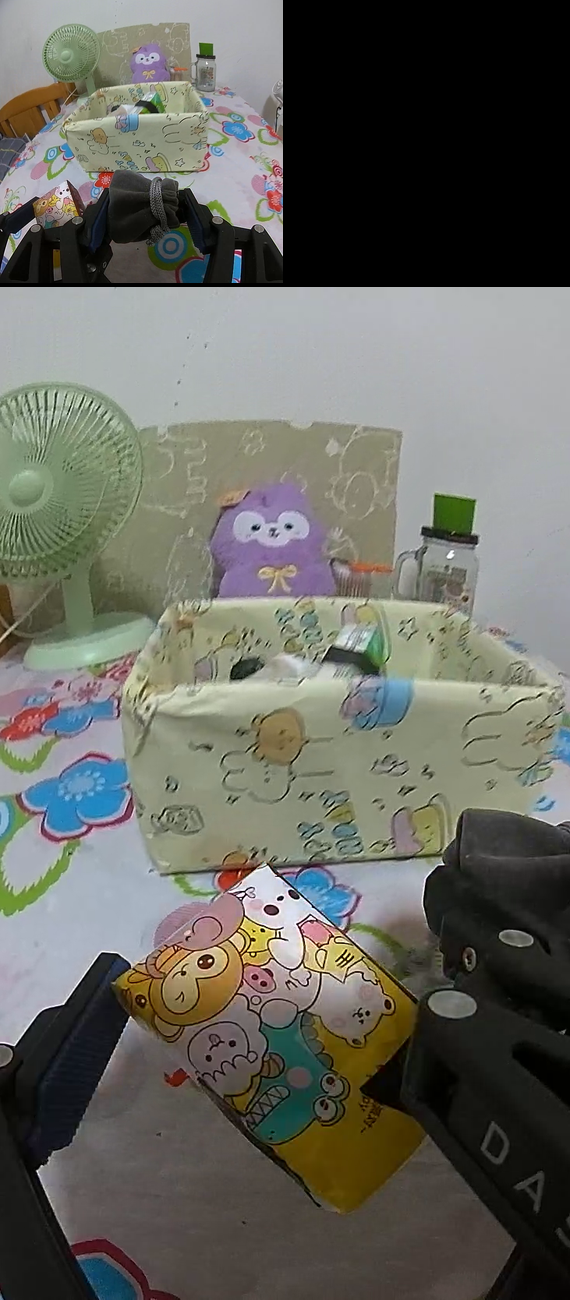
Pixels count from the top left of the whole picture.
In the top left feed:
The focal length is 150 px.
Looking at the dark grey drawstring pouch located at [139, 205] and the point at [223, 66], the one further back is the point at [223, 66].
In the real scene, the green-and-black packet located at [151, 102] and the dark grey drawstring pouch located at [139, 205] are separated by 19.3 cm, point to point.
Between the point at [246, 203] and the point at [261, 71], the distance is 72.2 cm.
Of the green-and-black packet located at [151, 102] and the point at [246, 203], the camera is closer to the point at [246, 203].
The Euclidean distance from the point at [271, 159] to the point at [89, 214] measures 30.3 cm.
